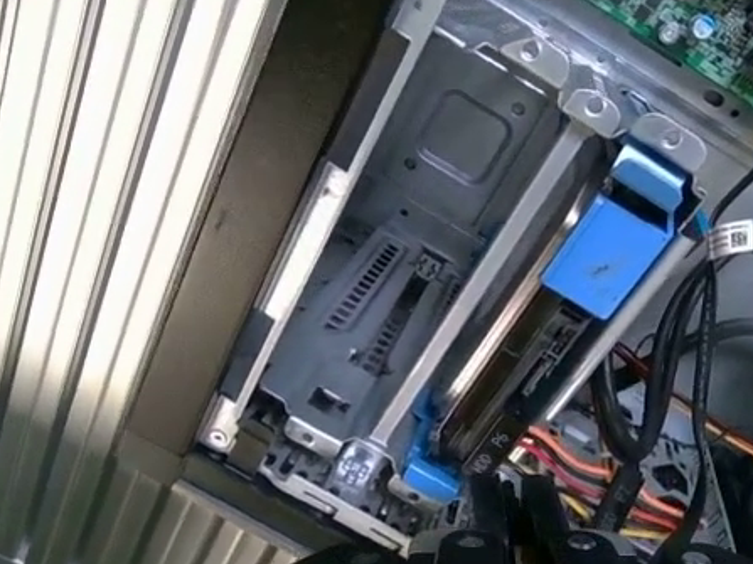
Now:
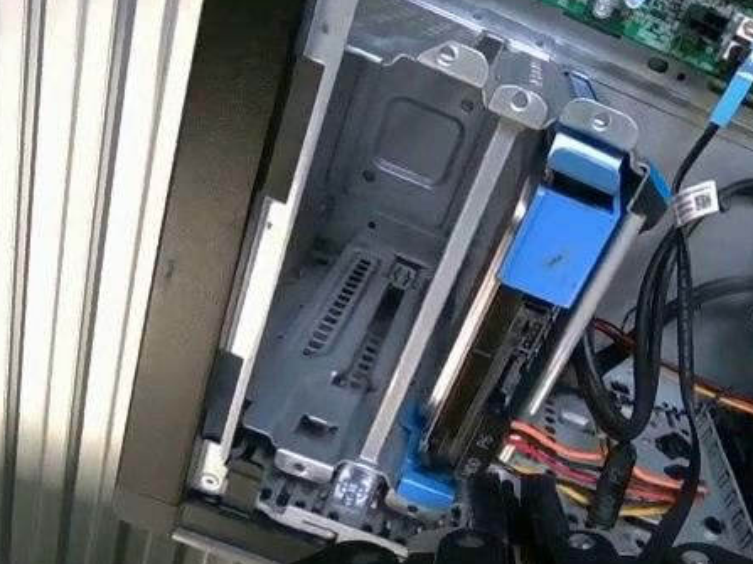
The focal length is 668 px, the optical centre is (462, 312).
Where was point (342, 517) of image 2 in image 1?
[343, 494]
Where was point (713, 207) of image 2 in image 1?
[748, 246]
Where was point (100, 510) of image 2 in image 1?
[85, 455]
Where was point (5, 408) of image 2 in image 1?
[9, 338]
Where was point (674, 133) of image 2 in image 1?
[718, 168]
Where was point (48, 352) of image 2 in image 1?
[60, 289]
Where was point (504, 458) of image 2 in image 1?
[513, 459]
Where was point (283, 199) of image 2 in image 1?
[345, 167]
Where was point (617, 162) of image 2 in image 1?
[680, 182]
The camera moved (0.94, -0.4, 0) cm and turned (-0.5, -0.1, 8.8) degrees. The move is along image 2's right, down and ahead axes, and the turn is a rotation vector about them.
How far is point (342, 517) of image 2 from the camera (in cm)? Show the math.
In image 1: (343, 494)
Lens distortion: small
Without the rotation = (343, 494) rotated by (0.5, 0.1, -8.8) degrees = (373, 504)
Parallax in x = 373 - 342 = 31 px
Pixels from centre = 373 - 462 = -89 px
Depth = (focal length * move right - pixels from centre * move ahead) / parallax = (668 * 0.94 - (-89) * 0) / 31 = (627.92 - 0) / 31 = 627.92 / 31 = 20.3 cm
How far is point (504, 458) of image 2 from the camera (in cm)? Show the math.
In image 1: (513, 459)
Lens distortion: small
Without the rotation = (513, 459) rotated by (0.5, 0.1, -8.8) degrees = (535, 443)
Parallax in x = 535 - 504 = 31 px
Pixels from centre = 535 - 462 = 73 px
Depth = (focal length * move right - pixels from centre * move ahead) / parallax = (668 * 0.94 - 73 * 0) / 31 = (627.92 - 0) / 31 = 627.92 / 31 = 20.3 cm
